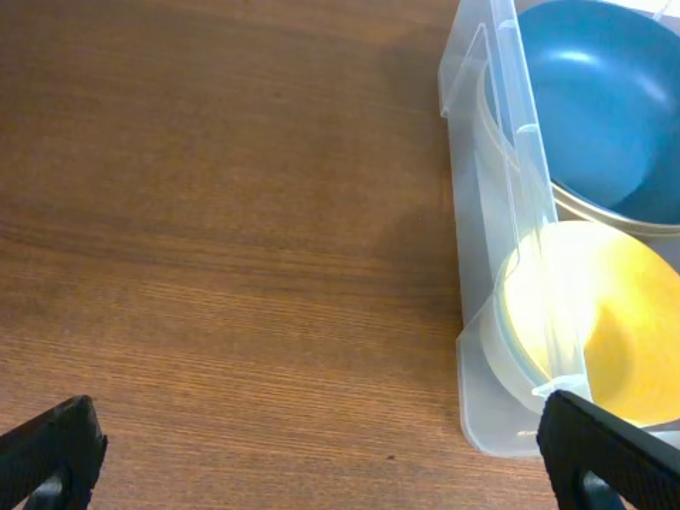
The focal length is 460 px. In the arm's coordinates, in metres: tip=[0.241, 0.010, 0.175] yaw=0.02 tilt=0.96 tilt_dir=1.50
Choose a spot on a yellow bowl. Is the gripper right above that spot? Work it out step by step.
Yellow bowl: pixel (628, 310)
Where the gripper would land: (278, 474)
Offset right in the picture ≈ 0.217 m
Offset up in the picture ≈ 0.097 m
Picture right, in the arm's axes = (cos(yaw), sin(yaw)) = (cos(0.02), sin(0.02)) = (1.000, 0.020)
Picture up, in the arm's axes = (-sin(yaw), cos(yaw)) = (-0.020, 1.000)
Move = offset right * picture right + offset up * picture up = 0.217 * (1.000, 0.020) + 0.097 * (-0.020, 1.000) = (0.215, 0.101) m
Target = tip + move = (0.241, 0.010) + (0.215, 0.101) = (0.456, 0.111) m
Distance to move = sqrt(0.215^2 + 0.101^2) = 0.238 m
Lined up (within 0.02 m)? 0.238 >= 0.02, so no
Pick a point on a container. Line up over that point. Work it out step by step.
Container: pixel (492, 206)
Where the gripper would land: (278, 474)
Offset right in the picture ≈ 0.120 m
Offset up in the picture ≈ 0.149 m
Picture right, in the arm's axes = (cos(yaw), sin(yaw)) = (cos(0.02), sin(0.02)) = (1.000, 0.020)
Picture up, in the arm's axes = (-sin(yaw), cos(yaw)) = (-0.020, 1.000)
Move = offset right * picture right + offset up * picture up = 0.120 * (1.000, 0.020) + 0.149 * (-0.020, 1.000) = (0.117, 0.151) m
Target = tip + move = (0.241, 0.010) + (0.117, 0.151) = (0.358, 0.161) m
Distance to move = sqrt(0.117^2 + 0.151^2) = 0.191 m
Lined up before the move (within 0.02 m)? 0.191 >= 0.02, so no
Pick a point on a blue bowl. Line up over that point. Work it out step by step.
Blue bowl: pixel (646, 139)
Where the gripper would land: (278, 474)
Offset right in the picture ≈ 0.290 m
Offset up in the picture ≈ 0.256 m
Picture right, in the arm's axes = (cos(yaw), sin(yaw)) = (cos(0.02), sin(0.02)) = (1.000, 0.020)
Picture up, in the arm's axes = (-sin(yaw), cos(yaw)) = (-0.020, 1.000)
Move = offset right * picture right + offset up * picture up = 0.290 * (1.000, 0.020) + 0.256 * (-0.020, 1.000) = (0.285, 0.262) m
Target = tip + move = (0.241, 0.010) + (0.285, 0.262) = (0.526, 0.272) m
Distance to move = sqrt(0.285^2 + 0.262^2) = 0.387 m
Lined up before the move (within 0.02 m)? 0.387 >= 0.02, so no
